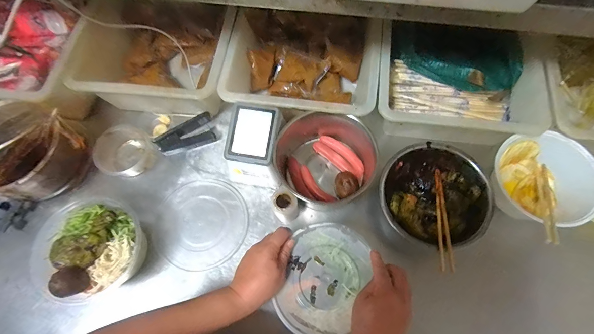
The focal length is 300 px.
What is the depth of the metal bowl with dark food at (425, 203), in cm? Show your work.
Edges: (440, 143), (441, 270)
Physical size: about 22.6 cm
Size in the image = sqrt((441 - 440)^2 + (270 - 143)^2) = 127 px
Distance from the camera = focal length * physical size / size in the image = 300 * 22.6 / 127 = 53.4 cm
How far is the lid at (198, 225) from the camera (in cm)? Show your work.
Edges: (203, 179), (203, 271)
Physical size: about 17.0 cm
Size in the image = 271 - 179 = 92 px
Distance from the camera = focal length * physical size / size in the image = 300 * 17.0 / 92 = 55.4 cm
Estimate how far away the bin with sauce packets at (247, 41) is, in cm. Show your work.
Edges: (226, 51), (379, 69)
Physical size: about 30.5 cm
Size in the image = sqrt((379 - 226)^2 + (69 - 51)^2) = 154 px
Distance from the camera = focal length * physical size / size in the image = 300 * 30.5 / 154 = 59.4 cm
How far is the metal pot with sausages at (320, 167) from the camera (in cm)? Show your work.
Edges: (273, 161), (377, 161)
Physical size: about 19.6 cm
Size in the image = 377 - 273 = 104 px
Distance from the camera = focal length * physical size / size in the image = 300 * 19.6 / 104 = 56.5 cm
